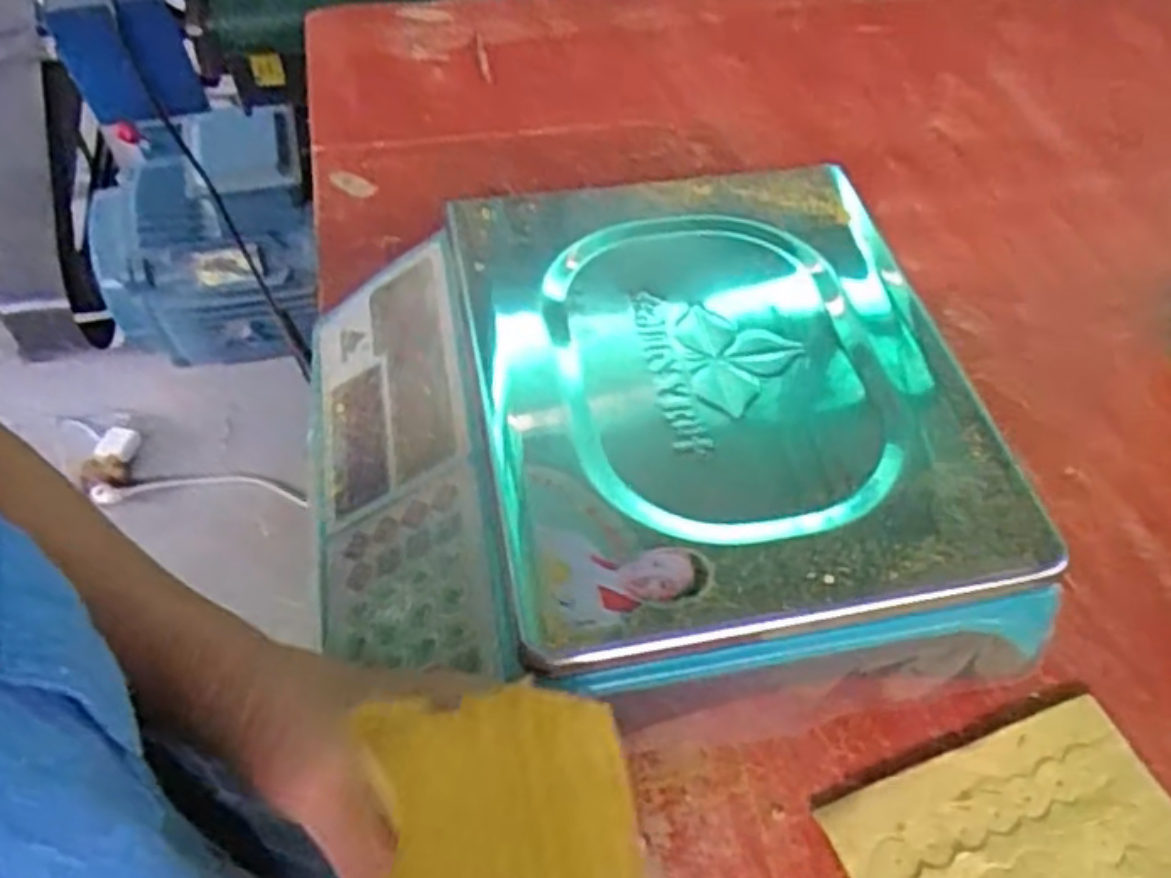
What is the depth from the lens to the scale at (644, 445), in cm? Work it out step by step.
Edge pixels: (316, 540), (1066, 544)
True span across the view ≈ 38.0 cm
Apparent span = √((1066 − 316)² + (544 − 540)²) = 750 px
Focal length ≈ 960 px
Depth = focal length × true span / apparent span = 960 × 38.0 / 750 = 48.6 cm
